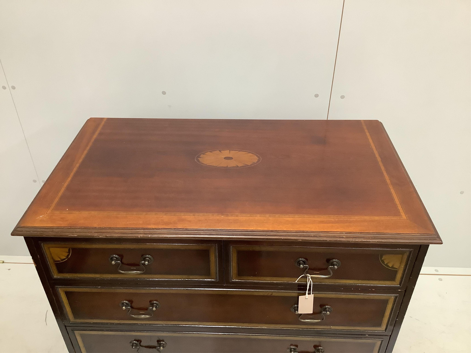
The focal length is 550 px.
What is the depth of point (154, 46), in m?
1.377
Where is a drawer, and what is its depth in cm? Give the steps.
Pixel: (227, 308)
Opposite edges: (62, 303), (394, 313)
Size in the image = √((394 − 62)² + (313 − 303)²) = 332 px
Actual size ≈ 70.9 cm
Distance = focal length × actual size / size in the image = 550 × 70.9 / 332 = 117.5 cm
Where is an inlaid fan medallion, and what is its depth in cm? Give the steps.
Pixel: (228, 158)
Opposite edges: (195, 158), (261, 159)
Size in the image = √((261 − 195)² + (159 − 158)²) = 66 px
Actual size ≈ 14.7 cm
Distance = focal length × actual size / size in the image = 550 × 14.7 / 66 = 122.5 cm
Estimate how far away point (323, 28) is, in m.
1.340
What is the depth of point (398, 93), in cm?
141.9
